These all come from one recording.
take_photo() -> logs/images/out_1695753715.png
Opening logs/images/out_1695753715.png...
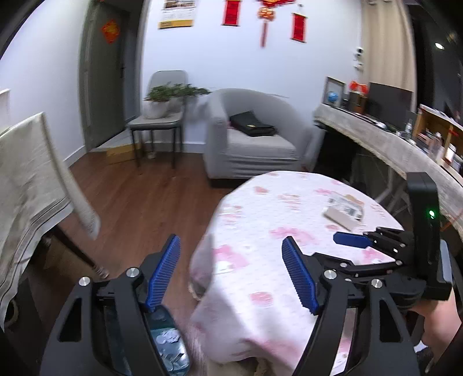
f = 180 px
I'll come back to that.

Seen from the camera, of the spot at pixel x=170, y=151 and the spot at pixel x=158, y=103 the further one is the spot at pixel x=170, y=151.
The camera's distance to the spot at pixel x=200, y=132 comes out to 1.64 metres.
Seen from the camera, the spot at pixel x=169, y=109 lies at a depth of 1.30 metres.
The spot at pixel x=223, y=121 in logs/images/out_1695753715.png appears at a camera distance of 0.94 metres.
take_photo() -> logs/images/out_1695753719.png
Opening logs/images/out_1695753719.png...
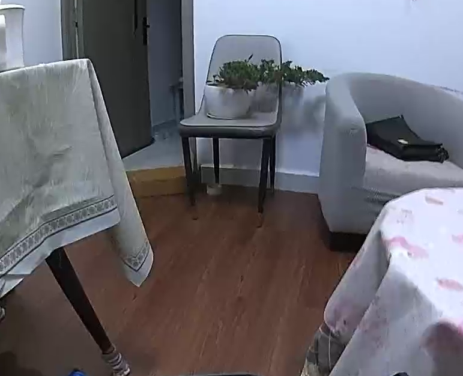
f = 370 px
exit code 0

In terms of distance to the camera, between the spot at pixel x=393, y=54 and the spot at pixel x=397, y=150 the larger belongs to the spot at pixel x=393, y=54.
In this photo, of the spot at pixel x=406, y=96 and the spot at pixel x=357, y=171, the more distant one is the spot at pixel x=406, y=96.
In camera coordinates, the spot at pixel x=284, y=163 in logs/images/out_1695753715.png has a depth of 1.18 metres.
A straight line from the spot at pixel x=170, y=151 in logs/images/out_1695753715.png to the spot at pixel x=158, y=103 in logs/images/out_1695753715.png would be 0.65 metres long.
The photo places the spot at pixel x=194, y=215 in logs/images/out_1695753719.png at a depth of 1.70 metres.
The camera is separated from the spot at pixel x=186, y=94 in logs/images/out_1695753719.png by 1.98 metres.
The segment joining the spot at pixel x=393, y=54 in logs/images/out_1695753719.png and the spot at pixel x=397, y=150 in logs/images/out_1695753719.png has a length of 0.61 metres.
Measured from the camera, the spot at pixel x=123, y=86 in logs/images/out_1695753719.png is 2.67 metres away.
